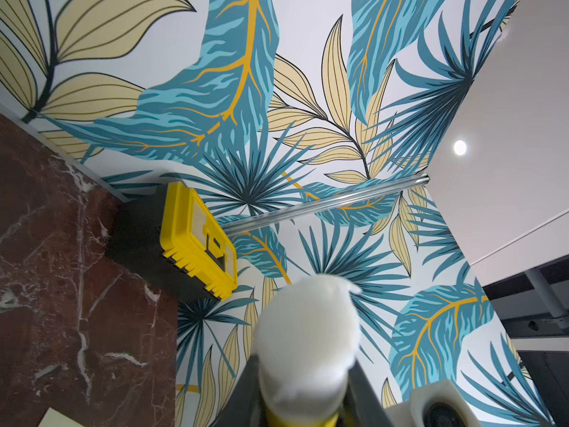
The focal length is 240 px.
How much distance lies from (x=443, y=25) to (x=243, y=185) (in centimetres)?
59.3

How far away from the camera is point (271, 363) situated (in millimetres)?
68

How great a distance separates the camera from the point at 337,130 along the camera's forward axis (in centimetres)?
63.4

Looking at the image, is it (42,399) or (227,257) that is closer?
(42,399)

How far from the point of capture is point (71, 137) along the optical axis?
50.2cm

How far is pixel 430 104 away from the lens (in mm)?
620

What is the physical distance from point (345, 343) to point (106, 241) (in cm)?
63.5

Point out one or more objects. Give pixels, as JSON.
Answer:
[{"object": "white glue", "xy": [306, 328]}]

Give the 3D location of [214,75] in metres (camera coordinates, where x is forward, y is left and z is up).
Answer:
(0.455, 0.129, 0.241)

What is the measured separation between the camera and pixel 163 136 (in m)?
0.54

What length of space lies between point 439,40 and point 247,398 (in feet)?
2.16

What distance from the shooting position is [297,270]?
826mm

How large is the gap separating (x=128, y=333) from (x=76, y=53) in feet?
1.66

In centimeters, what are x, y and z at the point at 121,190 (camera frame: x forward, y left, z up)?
(65.4, 42.3, 5.7)

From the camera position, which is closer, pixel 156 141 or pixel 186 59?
pixel 186 59

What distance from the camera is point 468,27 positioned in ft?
1.53

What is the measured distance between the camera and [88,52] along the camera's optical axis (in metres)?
0.39
